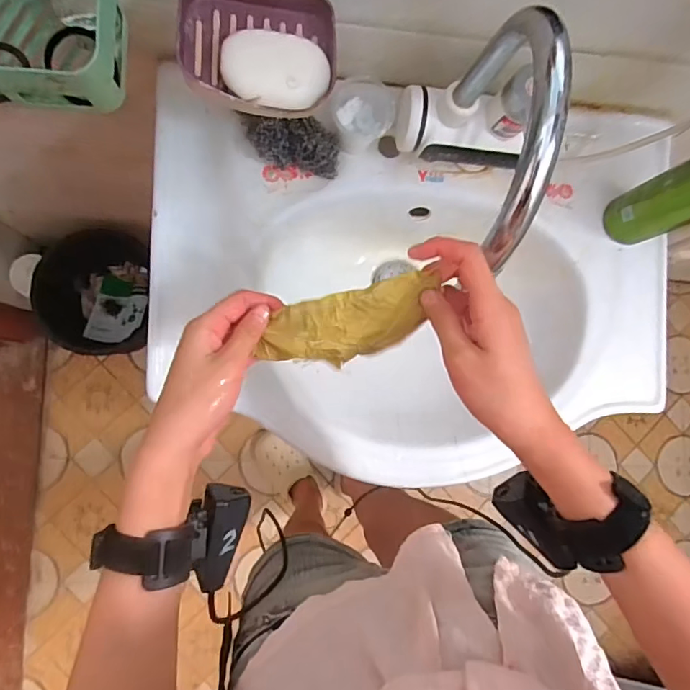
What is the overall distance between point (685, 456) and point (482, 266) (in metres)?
1.486

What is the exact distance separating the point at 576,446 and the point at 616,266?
0.383 meters

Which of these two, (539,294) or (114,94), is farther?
(539,294)

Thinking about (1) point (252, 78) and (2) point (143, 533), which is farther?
(1) point (252, 78)

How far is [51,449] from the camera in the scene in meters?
1.212

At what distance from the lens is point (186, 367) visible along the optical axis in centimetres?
32.6

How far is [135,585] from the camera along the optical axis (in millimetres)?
297

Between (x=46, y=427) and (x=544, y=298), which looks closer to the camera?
(x=544, y=298)

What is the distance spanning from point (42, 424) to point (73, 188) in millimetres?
621

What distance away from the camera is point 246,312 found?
0.360m

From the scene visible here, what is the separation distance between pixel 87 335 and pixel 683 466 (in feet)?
5.332

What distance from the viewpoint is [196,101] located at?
1.702ft

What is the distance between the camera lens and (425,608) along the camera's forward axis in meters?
0.395

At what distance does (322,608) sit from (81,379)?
41.06 inches

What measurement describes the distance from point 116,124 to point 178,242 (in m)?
0.403

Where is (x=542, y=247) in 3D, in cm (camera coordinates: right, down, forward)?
(24.9, -12.3, 62.7)

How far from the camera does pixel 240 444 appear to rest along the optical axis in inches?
50.39

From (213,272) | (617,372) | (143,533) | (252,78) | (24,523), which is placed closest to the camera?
(143,533)

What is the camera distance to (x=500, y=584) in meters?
0.451

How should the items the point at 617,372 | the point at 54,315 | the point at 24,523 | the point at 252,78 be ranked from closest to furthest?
the point at 252,78, the point at 617,372, the point at 54,315, the point at 24,523

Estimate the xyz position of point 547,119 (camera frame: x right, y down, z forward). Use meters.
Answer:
(0.118, -0.132, 0.292)

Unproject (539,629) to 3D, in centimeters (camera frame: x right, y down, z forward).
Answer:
(15.3, 22.4, 39.2)

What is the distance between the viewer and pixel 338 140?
0.533 metres
